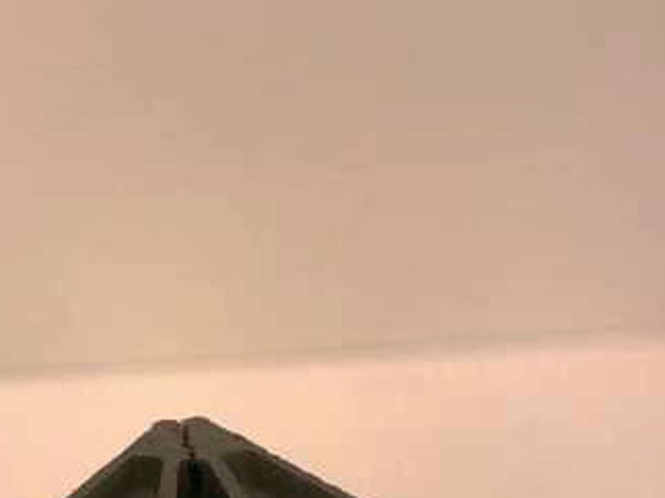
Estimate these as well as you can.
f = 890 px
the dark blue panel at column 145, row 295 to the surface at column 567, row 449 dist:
No dark blue panel visible.
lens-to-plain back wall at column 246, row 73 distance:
48.0 cm.
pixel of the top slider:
Not in the image.
